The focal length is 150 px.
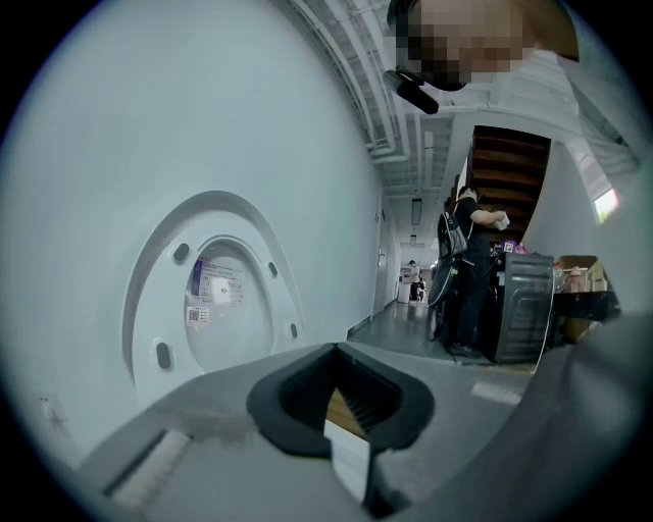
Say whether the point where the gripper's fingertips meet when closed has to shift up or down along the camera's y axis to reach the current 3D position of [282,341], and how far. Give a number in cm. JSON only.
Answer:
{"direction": "down", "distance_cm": 13.9}

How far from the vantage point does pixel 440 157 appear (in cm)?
176.8

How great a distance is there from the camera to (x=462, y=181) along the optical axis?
5.827 ft

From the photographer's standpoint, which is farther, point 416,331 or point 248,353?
point 416,331

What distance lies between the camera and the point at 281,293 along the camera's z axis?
407 millimetres

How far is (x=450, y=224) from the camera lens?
43.96 inches

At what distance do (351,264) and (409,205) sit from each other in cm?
267.0

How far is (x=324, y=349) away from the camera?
94 mm

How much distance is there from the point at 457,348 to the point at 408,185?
2.600m

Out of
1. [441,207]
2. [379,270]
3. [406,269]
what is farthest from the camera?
[406,269]

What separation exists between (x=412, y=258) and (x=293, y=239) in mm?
5348

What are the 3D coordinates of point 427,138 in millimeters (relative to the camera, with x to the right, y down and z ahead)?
(1168, -1503, 1349)

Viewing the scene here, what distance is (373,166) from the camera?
1964mm

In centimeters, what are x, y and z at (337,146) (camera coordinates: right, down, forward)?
(6.1, -88.5, 99.3)

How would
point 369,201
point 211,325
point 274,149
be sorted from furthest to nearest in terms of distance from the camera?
point 369,201 > point 274,149 > point 211,325

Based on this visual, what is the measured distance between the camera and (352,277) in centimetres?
135.0

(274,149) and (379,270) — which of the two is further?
(379,270)

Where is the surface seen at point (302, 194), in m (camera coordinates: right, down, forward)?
(-0.128, -0.336, 0.701)

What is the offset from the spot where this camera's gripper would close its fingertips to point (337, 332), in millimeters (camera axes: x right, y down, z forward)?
(54, 476, 1003)

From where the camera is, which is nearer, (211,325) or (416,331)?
(211,325)

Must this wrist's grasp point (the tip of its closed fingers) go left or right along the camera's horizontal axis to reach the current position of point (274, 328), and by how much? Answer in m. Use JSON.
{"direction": "left", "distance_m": 0.142}

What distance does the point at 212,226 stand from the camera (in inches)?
11.61

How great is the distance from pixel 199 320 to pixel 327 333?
840mm

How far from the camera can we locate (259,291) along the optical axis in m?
0.395

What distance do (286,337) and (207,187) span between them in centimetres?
45.9

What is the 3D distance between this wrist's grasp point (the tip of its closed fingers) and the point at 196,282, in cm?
33.6

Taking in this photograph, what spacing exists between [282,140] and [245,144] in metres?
0.206
